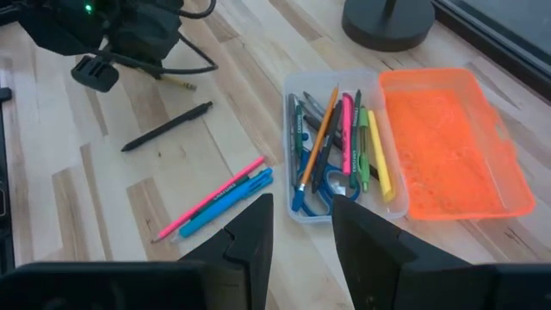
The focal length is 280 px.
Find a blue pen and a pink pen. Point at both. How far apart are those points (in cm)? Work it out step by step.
Blue pen: pixel (263, 180), depth: about 35.3 cm
Pink pen: pixel (347, 99), depth: about 39.8 cm
Offset in the image plane: about 16.2 cm
Depth offset = 39.8 - 35.3 = 4.5 cm
Straight-line distance = sqrt(offset in the image plane^2 + depth offset^2) = sqrt(16.2^2 + 4.5^2) = 16.8 cm
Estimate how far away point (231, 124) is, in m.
0.409
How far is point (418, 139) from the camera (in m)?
0.378
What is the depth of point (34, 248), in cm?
33.6
